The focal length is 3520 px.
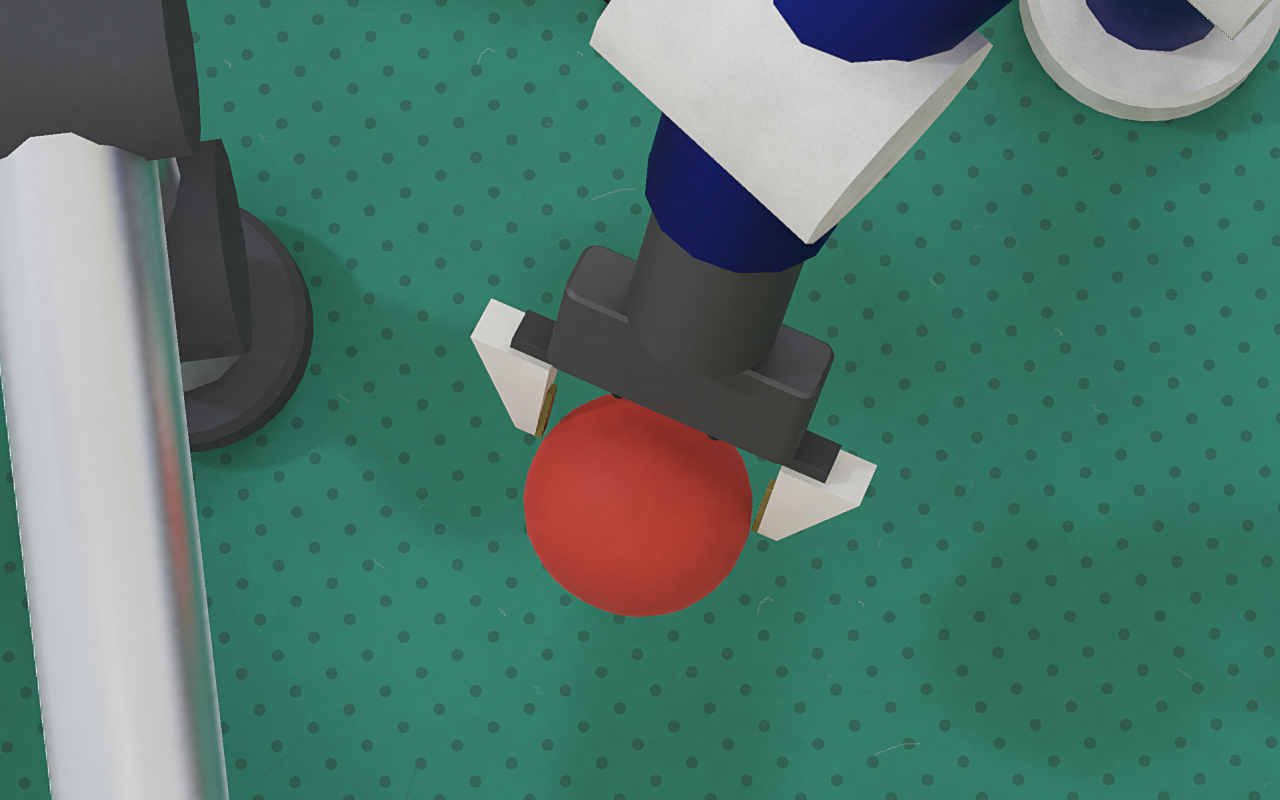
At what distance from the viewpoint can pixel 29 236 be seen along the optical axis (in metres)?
1.112

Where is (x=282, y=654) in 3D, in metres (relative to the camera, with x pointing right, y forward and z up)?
(-0.140, 1.375, -0.099)

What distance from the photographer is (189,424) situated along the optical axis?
135.0 cm

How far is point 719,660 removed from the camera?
4.504 feet

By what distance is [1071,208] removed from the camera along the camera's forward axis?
4.561 feet

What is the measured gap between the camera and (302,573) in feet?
4.523

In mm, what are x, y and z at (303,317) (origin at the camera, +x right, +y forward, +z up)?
(-130, 1357, 32)

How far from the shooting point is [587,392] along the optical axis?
54.52 inches

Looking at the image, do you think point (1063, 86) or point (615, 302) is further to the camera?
point (1063, 86)

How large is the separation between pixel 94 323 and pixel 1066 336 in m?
0.435

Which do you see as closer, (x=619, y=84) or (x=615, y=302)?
(x=615, y=302)

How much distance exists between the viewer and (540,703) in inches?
54.01

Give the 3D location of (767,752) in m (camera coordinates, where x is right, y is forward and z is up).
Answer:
(0.050, 1.369, -0.137)

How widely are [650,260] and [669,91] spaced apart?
0.319ft

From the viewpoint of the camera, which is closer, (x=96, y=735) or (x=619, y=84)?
(x=96, y=735)

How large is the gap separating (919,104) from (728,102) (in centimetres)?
5.4

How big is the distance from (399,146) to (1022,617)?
30.8 centimetres

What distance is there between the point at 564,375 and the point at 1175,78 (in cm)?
26.4

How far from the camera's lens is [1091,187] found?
1.391m

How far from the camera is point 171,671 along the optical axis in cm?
113.5

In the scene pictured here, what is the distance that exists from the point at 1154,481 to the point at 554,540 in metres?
0.310
